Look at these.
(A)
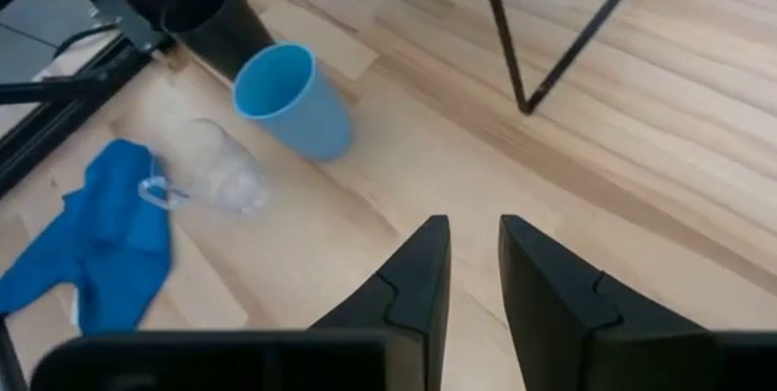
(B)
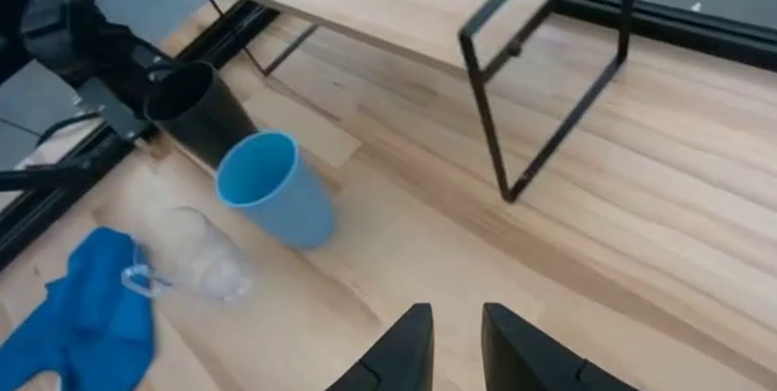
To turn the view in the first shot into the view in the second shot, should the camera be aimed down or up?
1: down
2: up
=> 2
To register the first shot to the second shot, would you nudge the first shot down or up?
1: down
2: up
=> 1
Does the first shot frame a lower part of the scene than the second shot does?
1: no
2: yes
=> 2
